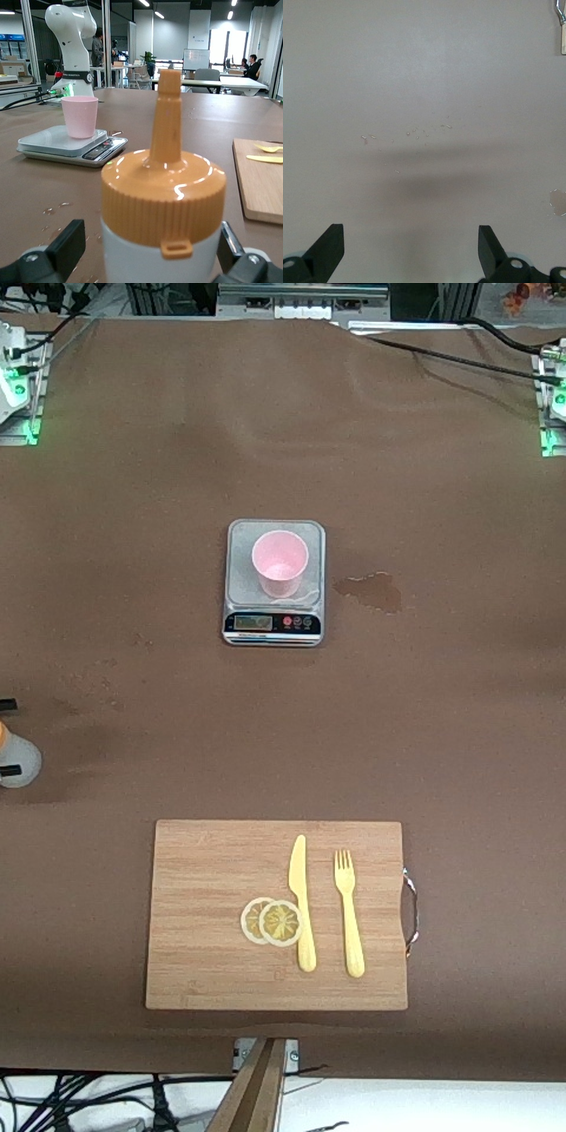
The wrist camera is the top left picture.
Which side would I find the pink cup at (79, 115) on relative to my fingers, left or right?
The pink cup at (79, 115)? left.
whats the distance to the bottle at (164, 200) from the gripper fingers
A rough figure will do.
I'd put it at 9 centimetres.
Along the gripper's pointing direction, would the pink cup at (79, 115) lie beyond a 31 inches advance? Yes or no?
no
